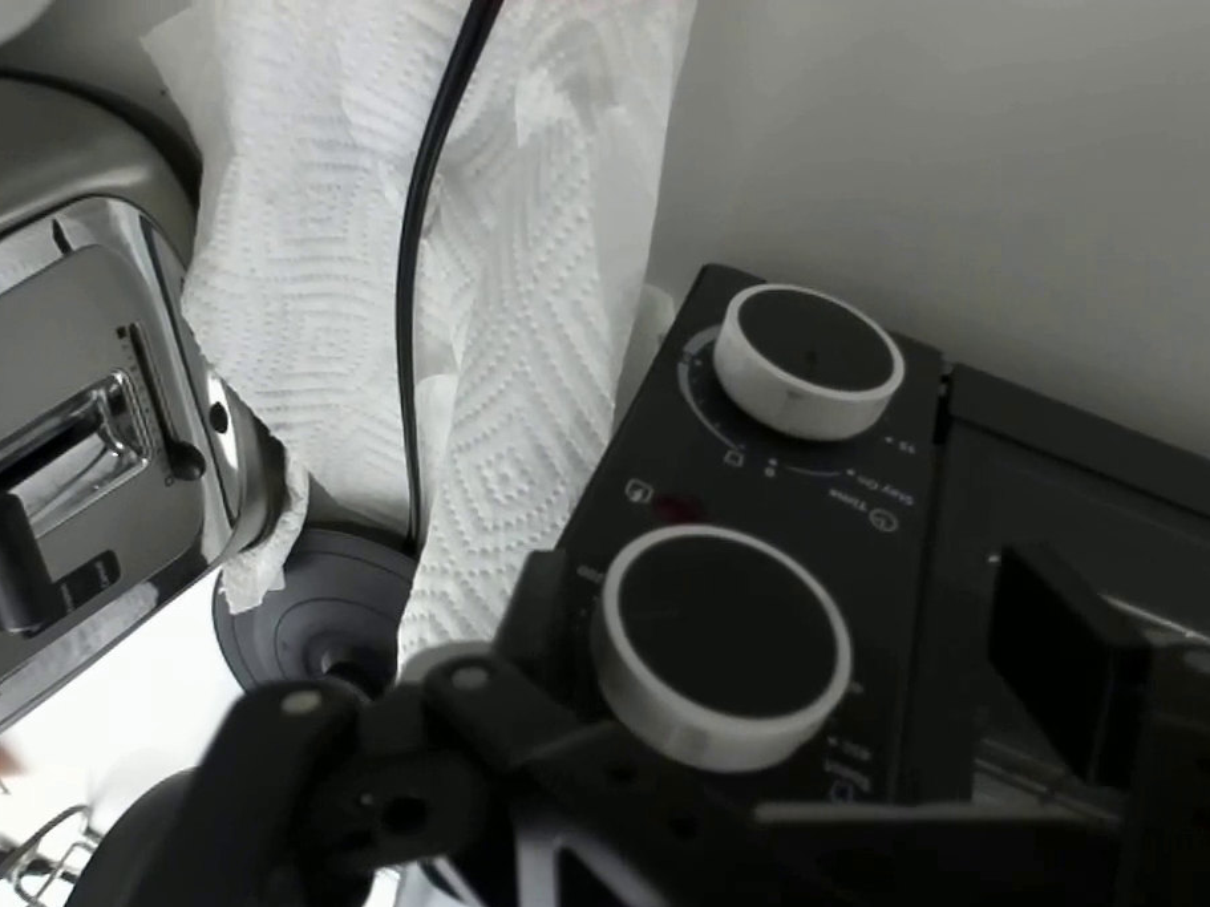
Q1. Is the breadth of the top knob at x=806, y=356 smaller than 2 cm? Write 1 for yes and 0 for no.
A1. 0

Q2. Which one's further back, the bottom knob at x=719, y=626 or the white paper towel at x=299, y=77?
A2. white paper towel

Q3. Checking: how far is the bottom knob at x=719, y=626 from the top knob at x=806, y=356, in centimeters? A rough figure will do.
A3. 8

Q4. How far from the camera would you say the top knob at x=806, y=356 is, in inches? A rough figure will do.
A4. 8

